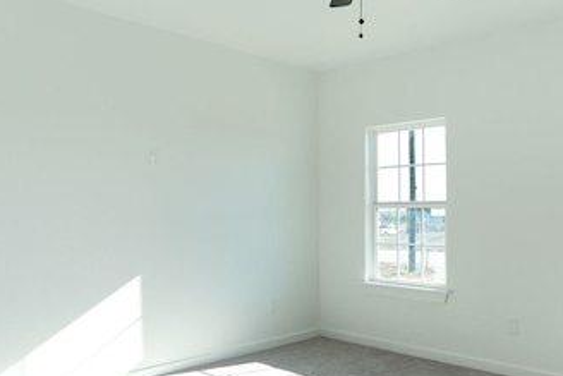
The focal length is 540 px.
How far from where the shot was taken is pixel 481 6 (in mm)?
3578

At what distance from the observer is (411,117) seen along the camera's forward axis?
15.3 ft

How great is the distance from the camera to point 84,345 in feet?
12.8

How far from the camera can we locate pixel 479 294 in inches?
162

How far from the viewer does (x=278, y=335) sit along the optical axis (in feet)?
16.6

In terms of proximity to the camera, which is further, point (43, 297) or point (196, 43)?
point (196, 43)

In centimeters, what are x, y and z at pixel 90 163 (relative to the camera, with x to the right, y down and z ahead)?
(-131, -16, 399)

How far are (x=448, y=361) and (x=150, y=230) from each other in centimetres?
261

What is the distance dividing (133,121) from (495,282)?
9.86 ft

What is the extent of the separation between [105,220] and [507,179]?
2974 millimetres

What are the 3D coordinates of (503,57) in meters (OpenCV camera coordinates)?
(1.71, -1.00, 4.04)

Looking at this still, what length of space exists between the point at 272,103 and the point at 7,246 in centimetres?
250

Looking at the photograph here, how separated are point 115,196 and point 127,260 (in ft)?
1.55

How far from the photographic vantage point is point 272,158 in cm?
510

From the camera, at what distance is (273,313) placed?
5.03 m

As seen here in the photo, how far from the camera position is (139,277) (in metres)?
4.18

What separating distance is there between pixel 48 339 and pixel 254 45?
2728mm

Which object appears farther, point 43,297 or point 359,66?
point 359,66

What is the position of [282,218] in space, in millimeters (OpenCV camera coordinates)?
(28, 298, 5158)

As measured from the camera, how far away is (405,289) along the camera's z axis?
4.62m
